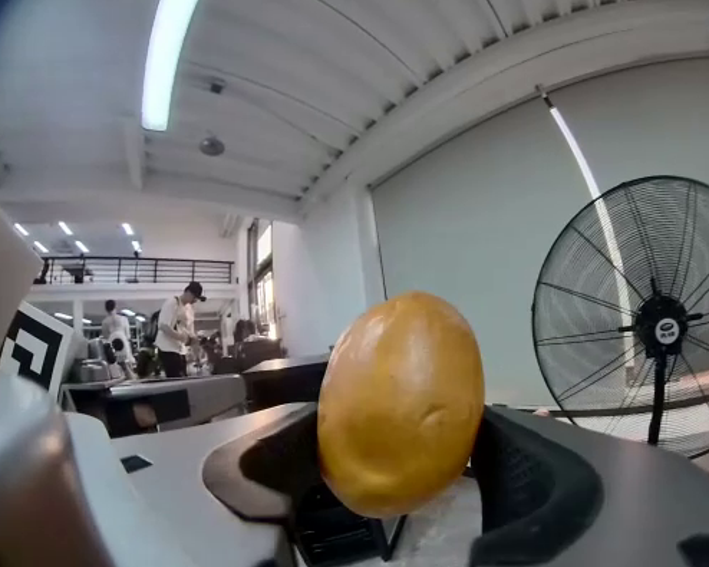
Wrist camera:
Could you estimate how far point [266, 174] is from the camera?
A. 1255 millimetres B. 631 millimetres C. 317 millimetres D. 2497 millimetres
D. 2497 millimetres

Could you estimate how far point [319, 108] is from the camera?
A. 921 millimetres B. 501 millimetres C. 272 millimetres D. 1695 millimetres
D. 1695 millimetres

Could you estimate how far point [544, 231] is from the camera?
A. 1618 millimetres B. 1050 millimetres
B. 1050 millimetres

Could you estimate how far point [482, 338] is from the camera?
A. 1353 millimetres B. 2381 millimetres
A. 1353 millimetres

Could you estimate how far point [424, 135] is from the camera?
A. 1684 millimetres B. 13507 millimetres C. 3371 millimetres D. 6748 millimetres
A. 1684 millimetres

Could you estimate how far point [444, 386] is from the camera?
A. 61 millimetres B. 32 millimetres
A. 61 millimetres

